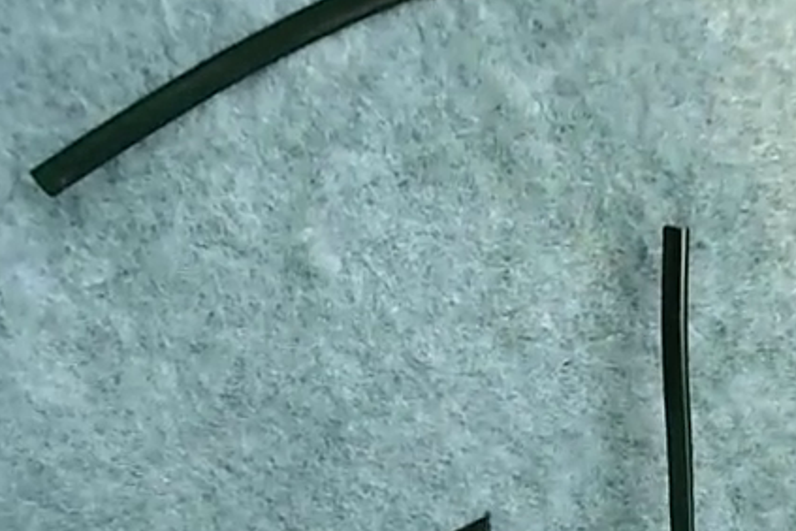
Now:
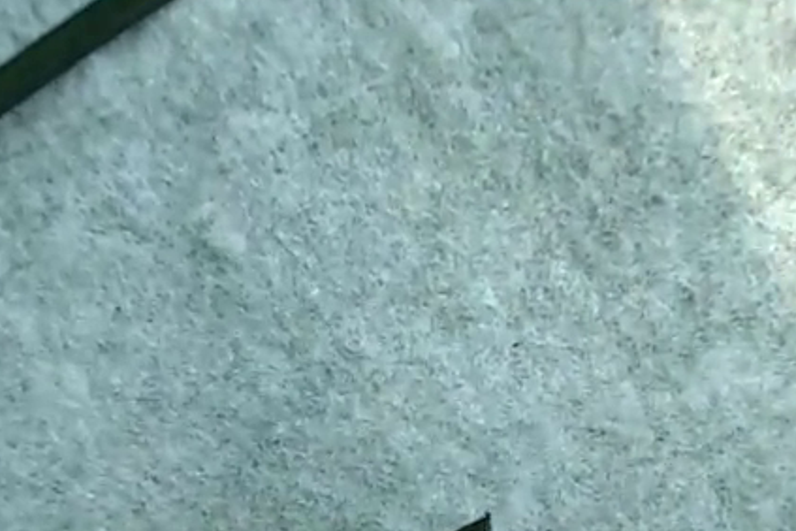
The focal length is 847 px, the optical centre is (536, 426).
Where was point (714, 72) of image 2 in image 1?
[757, 140]
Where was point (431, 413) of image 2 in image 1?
[486, 420]
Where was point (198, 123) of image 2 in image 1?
[303, 157]
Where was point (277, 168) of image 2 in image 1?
[369, 200]
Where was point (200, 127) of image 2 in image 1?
[305, 160]
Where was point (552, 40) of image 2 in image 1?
[620, 106]
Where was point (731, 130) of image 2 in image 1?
[768, 190]
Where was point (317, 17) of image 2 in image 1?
[417, 74]
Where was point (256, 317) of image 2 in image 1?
[337, 328]
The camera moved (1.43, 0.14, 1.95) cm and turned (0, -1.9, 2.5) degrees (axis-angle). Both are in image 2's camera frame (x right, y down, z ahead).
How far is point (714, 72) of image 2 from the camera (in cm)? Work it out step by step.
Same point in image 1: (757, 140)
Lens distortion: small
Corrected for the turn = (757, 140) rotated by (0, 1.9, -2.5) degrees = (774, 127)
Disparity in x = 774 - 714 = 60 px
Pixels from centre = 774 - 536 = 238 px
Depth = (focal length * move right - pixels from centre * move ahead) / disparity = (847 * 1.43 - 238 * 1.95) / 60 = (1211.21 - 464.1) / 60 = 747.11 / 60 = 12.5 cm
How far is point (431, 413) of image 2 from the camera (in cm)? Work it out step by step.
Same point in image 1: (486, 420)
Lens distortion: small
Corrected for the turn = (486, 420) rotated by (0, 1.9, -2.5) degrees = (514, 422)
Disparity in x = 514 - 431 = 83 px
Pixels from centre = 514 - 536 = -22 px
Depth = (focal length * move right - pixels from centre * move ahead) / disparity = (847 * 1.43 - (-22) * 1.95) / 83 = (1211.21 - (-42.9)) / 83 = 1254.11 / 83 = 15.1 cm
